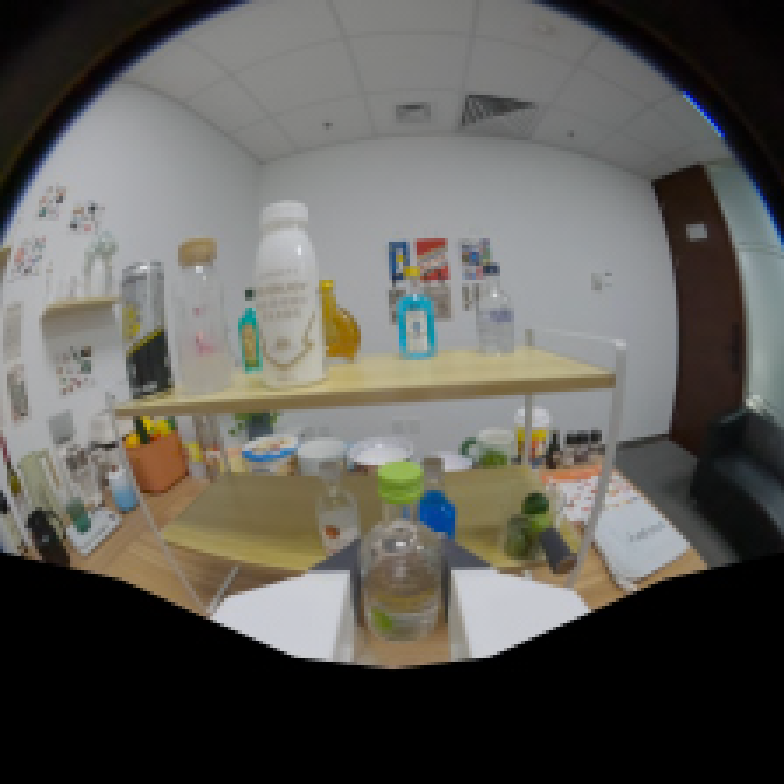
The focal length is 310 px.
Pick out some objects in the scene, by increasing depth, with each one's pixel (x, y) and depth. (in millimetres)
white plastic bottle: [288, 302]; 201 mm
black beverage can: [145, 344]; 221 mm
dark blue bottle: [435, 509]; 239 mm
white plastic bottle: [495, 316]; 292 mm
light blue liquor bottle: [414, 320]; 297 mm
amber glass bottle: [337, 323]; 318 mm
small green bottle: [250, 348]; 325 mm
orange basket: [159, 463]; 627 mm

